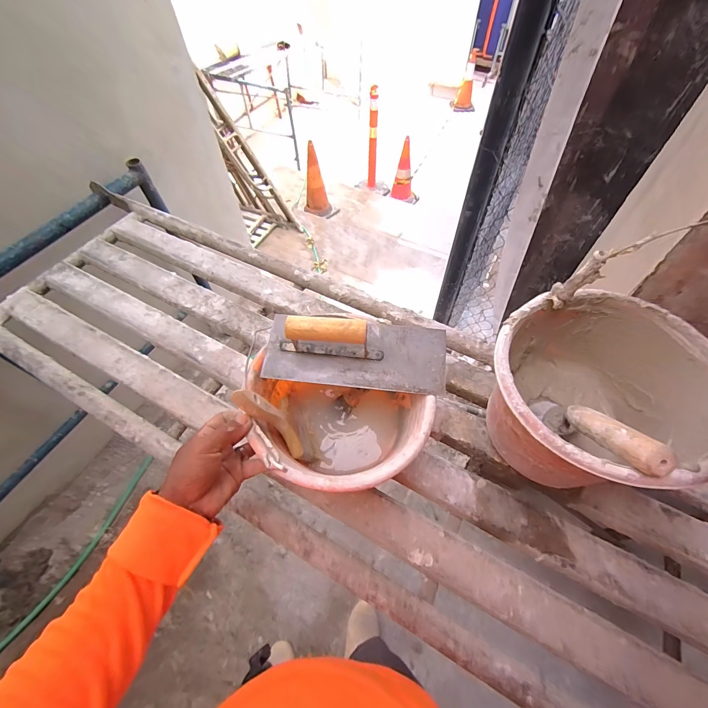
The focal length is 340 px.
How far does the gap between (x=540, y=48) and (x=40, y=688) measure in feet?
4.848

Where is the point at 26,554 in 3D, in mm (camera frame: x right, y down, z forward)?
(-1178, 721, 1216)

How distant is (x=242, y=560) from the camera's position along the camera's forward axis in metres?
1.257

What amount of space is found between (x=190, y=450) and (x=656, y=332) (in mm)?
629

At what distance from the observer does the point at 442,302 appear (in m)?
1.728

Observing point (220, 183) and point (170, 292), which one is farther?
point (220, 183)

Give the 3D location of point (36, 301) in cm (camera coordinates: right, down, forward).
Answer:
(-67.2, -11.1, 71.4)

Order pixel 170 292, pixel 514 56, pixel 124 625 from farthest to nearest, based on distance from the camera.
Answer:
pixel 514 56, pixel 170 292, pixel 124 625

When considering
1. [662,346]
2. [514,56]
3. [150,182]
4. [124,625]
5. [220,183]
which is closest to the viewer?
[124,625]

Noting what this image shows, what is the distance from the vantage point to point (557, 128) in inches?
38.98

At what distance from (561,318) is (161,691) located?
1.557 m

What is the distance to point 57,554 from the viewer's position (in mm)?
1285

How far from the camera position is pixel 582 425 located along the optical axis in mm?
403

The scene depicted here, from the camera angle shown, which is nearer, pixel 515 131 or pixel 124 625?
pixel 124 625

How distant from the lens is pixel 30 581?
1.263 meters

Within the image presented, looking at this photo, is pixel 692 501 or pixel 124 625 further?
pixel 692 501

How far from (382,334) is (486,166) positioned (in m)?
1.000

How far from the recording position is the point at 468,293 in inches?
65.50

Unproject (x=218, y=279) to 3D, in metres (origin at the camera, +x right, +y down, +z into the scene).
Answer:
(-0.309, -0.170, 0.772)

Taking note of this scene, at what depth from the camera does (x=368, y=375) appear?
454 millimetres

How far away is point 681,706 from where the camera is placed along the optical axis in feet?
1.281

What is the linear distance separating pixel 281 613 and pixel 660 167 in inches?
63.40

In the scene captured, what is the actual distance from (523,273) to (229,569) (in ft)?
5.235
